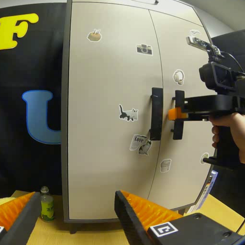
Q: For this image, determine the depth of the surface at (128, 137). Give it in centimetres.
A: 40.4 centimetres.
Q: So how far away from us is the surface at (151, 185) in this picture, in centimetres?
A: 44.9 centimetres.
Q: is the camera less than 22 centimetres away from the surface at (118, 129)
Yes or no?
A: No.
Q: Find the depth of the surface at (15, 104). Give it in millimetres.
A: 618 millimetres.
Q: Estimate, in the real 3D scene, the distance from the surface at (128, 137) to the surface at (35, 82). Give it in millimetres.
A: 572 millimetres.
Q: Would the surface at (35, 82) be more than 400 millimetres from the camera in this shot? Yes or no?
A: Yes.
